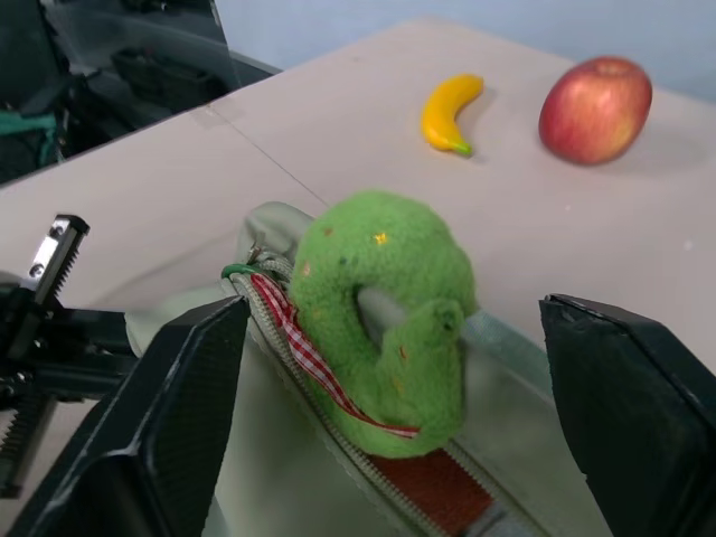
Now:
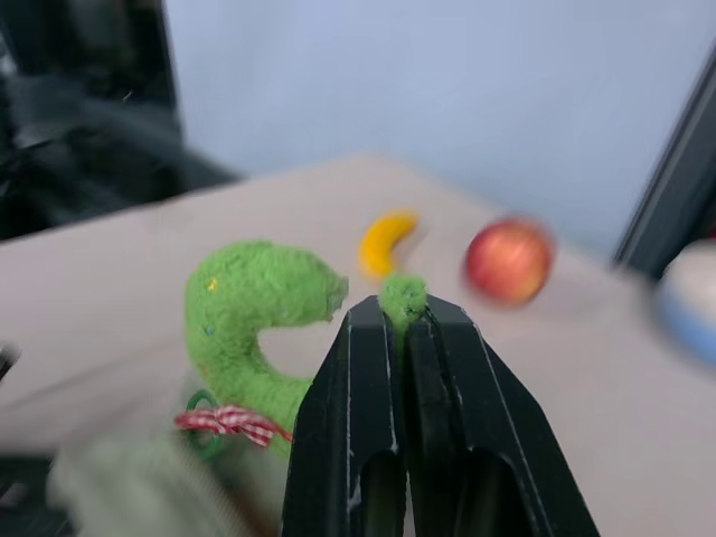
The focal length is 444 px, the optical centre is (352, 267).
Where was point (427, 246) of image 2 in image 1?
[497, 109]
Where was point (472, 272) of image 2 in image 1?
[551, 129]
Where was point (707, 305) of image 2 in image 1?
out of view
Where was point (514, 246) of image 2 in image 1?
[602, 89]
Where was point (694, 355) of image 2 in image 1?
out of view
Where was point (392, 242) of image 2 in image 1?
[455, 108]
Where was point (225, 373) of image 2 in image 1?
moved
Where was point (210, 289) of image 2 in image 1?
moved
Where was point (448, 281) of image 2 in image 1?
[522, 144]
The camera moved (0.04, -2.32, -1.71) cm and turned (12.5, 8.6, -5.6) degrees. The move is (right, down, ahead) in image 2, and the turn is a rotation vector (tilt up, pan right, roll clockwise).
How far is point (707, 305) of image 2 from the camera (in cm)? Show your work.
Match in image 1: out of view, so can't triangulate
Depth ≈ 38.9 cm
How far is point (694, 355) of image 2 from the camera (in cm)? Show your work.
Match in image 1: out of view, so can't triangulate
Depth ≈ 40.2 cm
